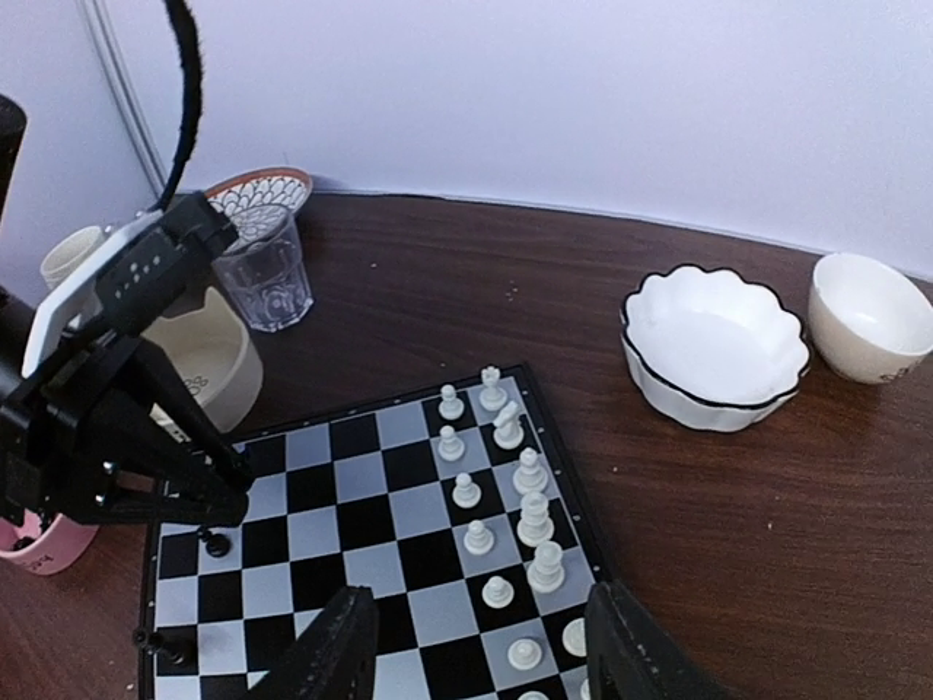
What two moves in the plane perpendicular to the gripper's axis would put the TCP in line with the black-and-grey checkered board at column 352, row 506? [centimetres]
7.4cm left, then 11.1cm down

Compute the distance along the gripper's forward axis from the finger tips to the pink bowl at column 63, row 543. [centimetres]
10.9cm

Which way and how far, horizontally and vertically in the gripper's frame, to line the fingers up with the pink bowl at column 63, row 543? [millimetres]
297mm left, then 143mm down

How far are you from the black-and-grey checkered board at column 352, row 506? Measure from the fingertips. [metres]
0.202m

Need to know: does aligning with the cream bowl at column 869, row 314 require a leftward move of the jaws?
no

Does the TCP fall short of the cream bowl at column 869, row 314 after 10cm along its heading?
yes

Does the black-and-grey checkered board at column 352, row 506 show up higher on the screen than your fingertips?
yes

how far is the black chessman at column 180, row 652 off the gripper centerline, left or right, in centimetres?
16.4cm left

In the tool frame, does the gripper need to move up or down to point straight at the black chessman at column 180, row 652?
down

